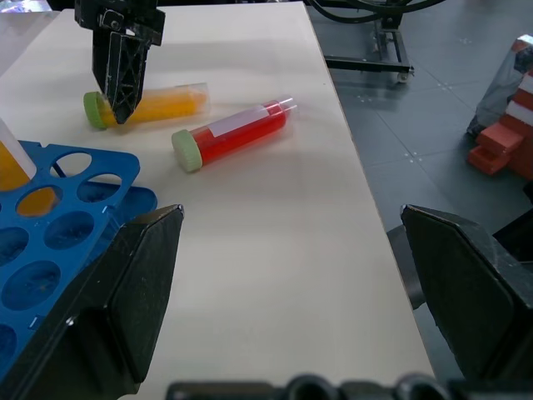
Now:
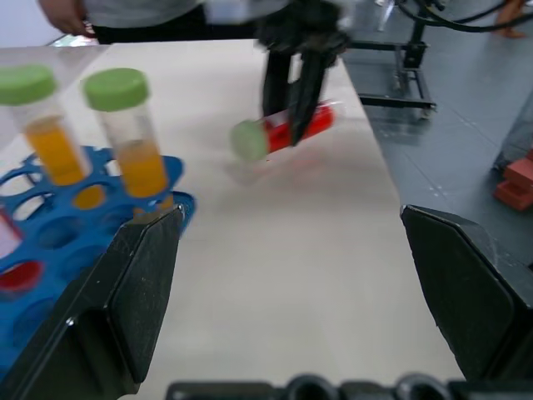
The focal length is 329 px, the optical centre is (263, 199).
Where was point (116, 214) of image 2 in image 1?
[67, 221]
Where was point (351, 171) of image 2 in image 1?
[319, 158]
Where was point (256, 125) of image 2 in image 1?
moved
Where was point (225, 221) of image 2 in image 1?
[188, 218]
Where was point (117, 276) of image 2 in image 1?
on the gripper
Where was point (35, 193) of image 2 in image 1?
out of view
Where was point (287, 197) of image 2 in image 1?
[253, 189]
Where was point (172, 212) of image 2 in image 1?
on the gripper
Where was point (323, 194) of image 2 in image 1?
[290, 185]
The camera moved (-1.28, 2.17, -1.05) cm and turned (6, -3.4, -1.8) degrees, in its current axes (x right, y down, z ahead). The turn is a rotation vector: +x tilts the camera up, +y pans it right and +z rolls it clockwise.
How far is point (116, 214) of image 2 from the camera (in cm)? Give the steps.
Match in image 1: (67, 221)
Lens distortion: small
With the camera's turn undone = (67, 221) rotated by (-6, 3.4, 1.8) degrees = (89, 249)
Parallax in y = 249 - 214 = 35 px
Pixels from centre = 249 - 199 = 50 px
Depth = (focal length × move down - pixels from centre × move ahead) / parallax = (329 × 2.17 - 50 × (-1.05)) / 35 = (713.93 - (-52.5)) / 35 = 766.43 / 35 = 21.9 cm
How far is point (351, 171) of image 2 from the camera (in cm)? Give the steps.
Match in image 1: (319, 158)
Lens distortion: small
With the camera's turn undone = (319, 158) rotated by (-6, 3.4, 1.8) degrees = (340, 194)
Parallax in y = 194 - 171 = 23 px
Pixels from centre = 194 - 199 = -5 px
Depth = (focal length × move down - pixels from centre × move ahead) / parallax = (329 × 2.17 - (-5) × (-1.05)) / 23 = (713.93 - 5.25) / 23 = 708.68 / 23 = 30.8 cm
